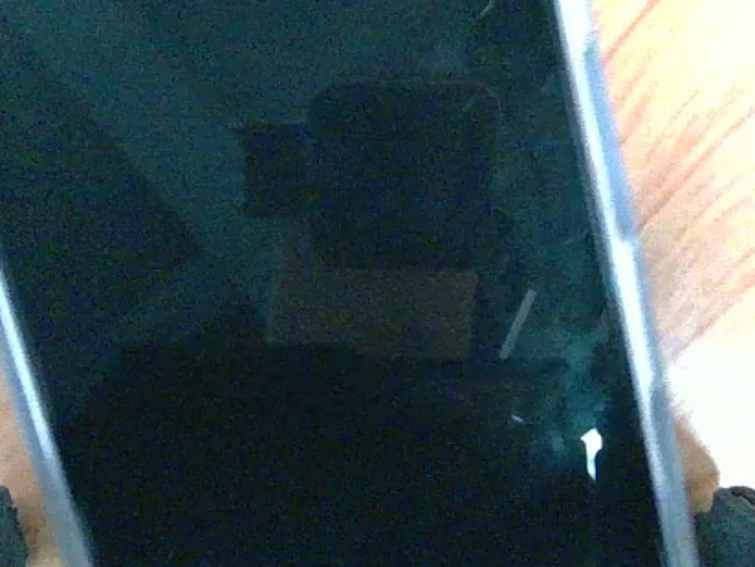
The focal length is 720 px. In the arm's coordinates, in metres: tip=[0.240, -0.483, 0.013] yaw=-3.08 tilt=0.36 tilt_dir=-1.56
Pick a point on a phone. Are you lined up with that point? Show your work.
Phone: at (266, 111)
Where the gripper would land: (358, 532)
Error right in the image ≈ -0.011 m
Error up in the image ≈ 0.054 m
Image right, in the arm's axes = (cos(yaw), sin(yaw)) = (cos(-3.08), sin(-3.08)) = (-0.998, -0.062)
Image up, in the arm's axes = (-sin(yaw), cos(yaw)) = (0.062, -0.998)
Move = error right * image right + error up * image up = -0.011 * (-0.998, -0.062) + 0.054 * (0.062, -0.998) = (0.014, -0.053) m
Goal = tip + move = (0.240, -0.483) + (0.014, -0.053) = (0.254, -0.536) m
Length of the move = sqrt(0.014^2 + (-0.053)^2) = 0.055 m
Lined up (within 0.02 m)? 0.055 >= 0.02, so no
